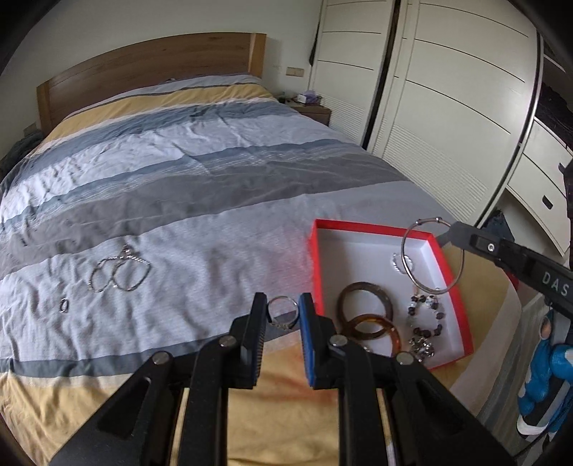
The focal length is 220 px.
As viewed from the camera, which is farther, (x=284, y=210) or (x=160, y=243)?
(x=284, y=210)

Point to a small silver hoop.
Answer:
(284, 311)

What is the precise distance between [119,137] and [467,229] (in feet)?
3.050

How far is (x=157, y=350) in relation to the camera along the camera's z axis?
0.178 meters

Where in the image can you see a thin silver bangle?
[430, 255]

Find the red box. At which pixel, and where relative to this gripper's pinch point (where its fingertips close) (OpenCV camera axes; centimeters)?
(316,258), offset (3.7, -1.5, 11.6)

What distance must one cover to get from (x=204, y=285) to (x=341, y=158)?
1.549 feet

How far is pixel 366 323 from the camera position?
0.229 m

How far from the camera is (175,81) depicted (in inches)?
39.43

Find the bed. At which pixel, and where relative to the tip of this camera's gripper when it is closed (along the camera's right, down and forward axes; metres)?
(201,172), offset (-0.168, -0.174, 0.279)

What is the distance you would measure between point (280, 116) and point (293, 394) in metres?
0.910

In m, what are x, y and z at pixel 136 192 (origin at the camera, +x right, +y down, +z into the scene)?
(-0.285, -0.094, 0.349)

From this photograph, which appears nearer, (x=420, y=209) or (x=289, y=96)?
(x=420, y=209)

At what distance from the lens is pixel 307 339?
0.081 metres

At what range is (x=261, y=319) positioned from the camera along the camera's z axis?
0.305ft

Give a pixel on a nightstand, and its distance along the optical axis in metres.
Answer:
(312, 108), 1.461 metres

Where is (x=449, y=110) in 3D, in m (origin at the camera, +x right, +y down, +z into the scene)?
(0.835, -0.656, 0.714)

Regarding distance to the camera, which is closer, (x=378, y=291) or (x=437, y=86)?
(x=378, y=291)

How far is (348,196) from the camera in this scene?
39.4cm

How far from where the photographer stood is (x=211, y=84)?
1.036m

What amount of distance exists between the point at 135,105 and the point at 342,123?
141.8 centimetres

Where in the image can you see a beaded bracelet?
(426, 312)

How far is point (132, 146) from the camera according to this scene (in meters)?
0.515
